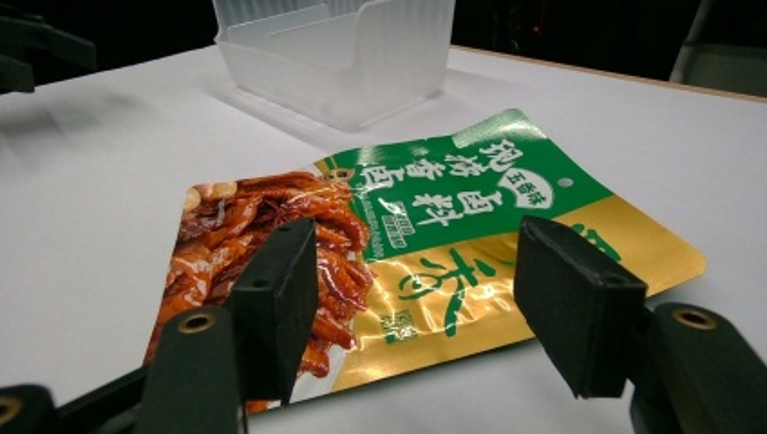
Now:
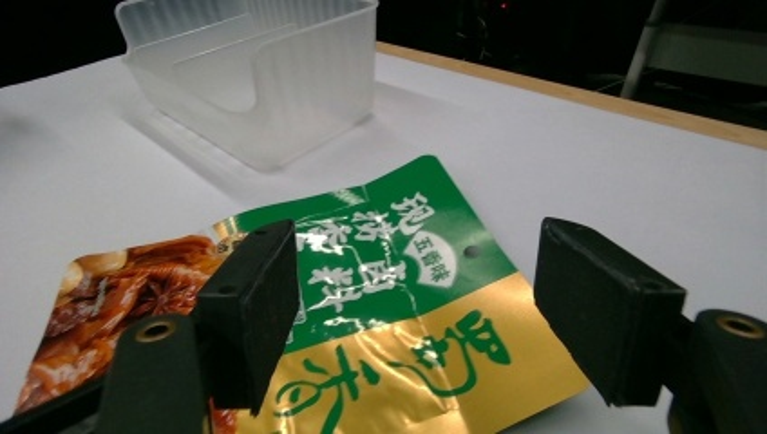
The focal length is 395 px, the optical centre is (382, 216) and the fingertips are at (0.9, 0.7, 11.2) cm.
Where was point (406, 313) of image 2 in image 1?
[509, 228]
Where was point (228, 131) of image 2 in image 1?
[319, 91]
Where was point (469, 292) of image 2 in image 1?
[569, 210]
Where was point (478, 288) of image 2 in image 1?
[578, 207]
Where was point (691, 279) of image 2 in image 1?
out of view
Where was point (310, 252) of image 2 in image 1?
[410, 182]
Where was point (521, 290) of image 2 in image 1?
[621, 207]
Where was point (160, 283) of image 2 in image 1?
[276, 200]
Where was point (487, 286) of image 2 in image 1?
[586, 206]
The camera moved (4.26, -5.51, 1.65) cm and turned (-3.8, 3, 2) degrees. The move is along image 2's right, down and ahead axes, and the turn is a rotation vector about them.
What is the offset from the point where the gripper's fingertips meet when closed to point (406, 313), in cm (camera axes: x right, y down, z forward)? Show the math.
In image 1: (509, 228)
Lens distortion: small
Corrected for the turn = (509, 228) rotated by (3.8, -3, -2) degrees = (486, 198)
Disparity in y = 198 − 313 = -115 px
Pixels from centre = 198 − 216 = -18 px
Depth = (focal length × move down − pixels from centre × move ahead) / disparity = (395 × (-5.51) − (-18) × 1.65) / (-115) = (-2176.45 − (-29.7)) / (-115) = -2146.75 / (-115) = 18.7 cm
Right of the camera = (x − centre x) × depth / focal length = (406 − 382) × 18.7 / 395 = 1.1 cm
Down from the camera = (y − centre y) × depth / focal length = (313 − 216) × 18.7 / 395 = 4.6 cm
From the fingertips = (right, down, depth) − fingertips = (1.1, 4.6, 18.7) − (0.9, 0.7, 11.2) = (0.2, 3.9, 7.5) cm
Would the fingertips close on that exact spot? no
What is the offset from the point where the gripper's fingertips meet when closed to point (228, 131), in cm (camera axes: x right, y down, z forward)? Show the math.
In image 1: (319, 91)
Lens distortion: small
Corrected for the turn = (319, 91) rotated by (3.8, -3, -2) degrees = (291, 63)
Disparity in y = 63 − 131 = -68 px
Pixels from centre = 63 − 216 = -153 px
Depth = (focal length × move down − pixels from centre × move ahead) / disparity = (395 × (-5.51) − (-153) × 1.65) / (-68) = (-2176.45 − (-252.45)) / (-68) = -1924 / (-68) = 28.3 cm
Right of the camera = (x − centre x) × depth / focal length = (228 − 382) × 28.3 / 395 = -11.0 cm
Down from the camera = (y − centre y) × depth / focal length = (131 − 216) × 28.3 / 395 = -6.1 cm
From the fingertips = (right, down, depth) − fingertips = (-11.0, -6.1, 28.3) − (0.9, 0.7, 11.2) = (-11.9, -6.8, 17.1) cm
Would the fingertips close on that exact spot? no
